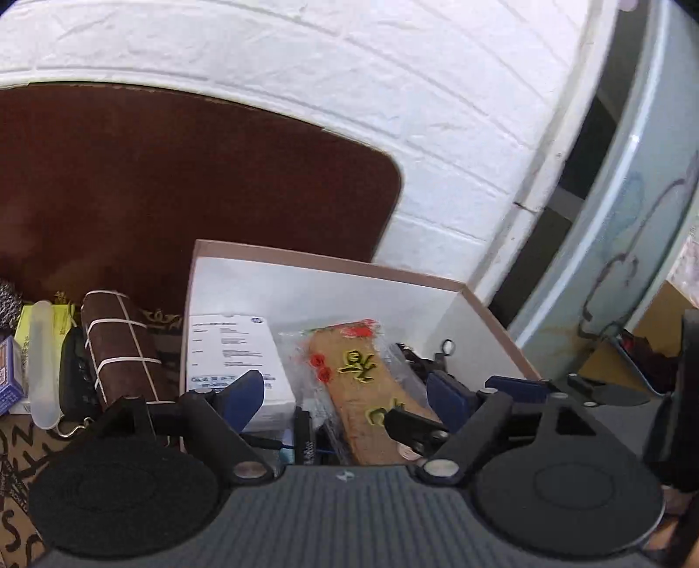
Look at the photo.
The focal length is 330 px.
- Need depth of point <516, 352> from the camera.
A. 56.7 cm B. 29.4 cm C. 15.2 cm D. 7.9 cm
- B.
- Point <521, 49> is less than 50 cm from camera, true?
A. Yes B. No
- A.
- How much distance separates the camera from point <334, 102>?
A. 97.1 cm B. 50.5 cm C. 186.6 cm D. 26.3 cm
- D.
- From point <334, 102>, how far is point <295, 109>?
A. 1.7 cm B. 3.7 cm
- B.
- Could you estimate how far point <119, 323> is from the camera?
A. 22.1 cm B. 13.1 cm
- A.
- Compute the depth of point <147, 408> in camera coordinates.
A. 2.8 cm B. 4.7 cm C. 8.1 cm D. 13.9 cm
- C.
